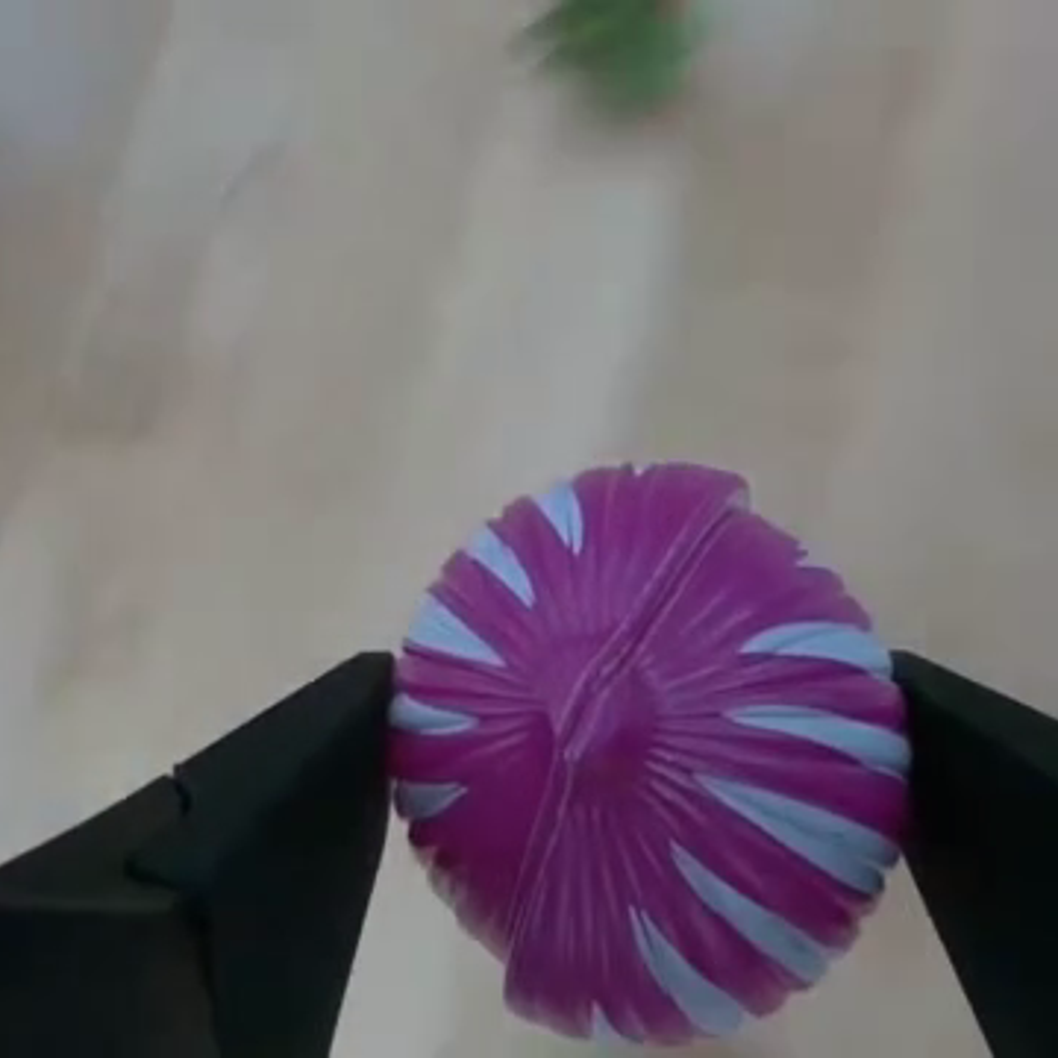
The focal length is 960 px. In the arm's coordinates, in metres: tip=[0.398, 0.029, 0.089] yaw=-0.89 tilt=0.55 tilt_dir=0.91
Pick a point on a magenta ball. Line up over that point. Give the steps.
Magenta ball: pixel (650, 730)
Spot straight below the gripper: (645, 704)
Gap right in the image ≈ 0.002 m
Gap up in the image ≈ -0.003 m
Image right, in the arm's axes = (cos(yaw), sin(yaw)) = (cos(-0.89), sin(-0.89)) = (0.629, -0.777)
Image up, in the arm's axes = (-sin(yaw), cos(yaw)) = (0.777, 0.629)
Move = gap right × image right + gap up × image up = 0.002 × (0.629, -0.777) + (-0.003) × (0.777, 0.629) = (-0.001, -0.003) m
New position = tip + move = (0.398, 0.029) + (-0.001, -0.003) = (0.397, 0.026) m
Length of the move = √((-0.001)² + (-0.003)²) = 0.003 m
Lined up already (within 0.02 m)? 0.003 < 0.02, so yes
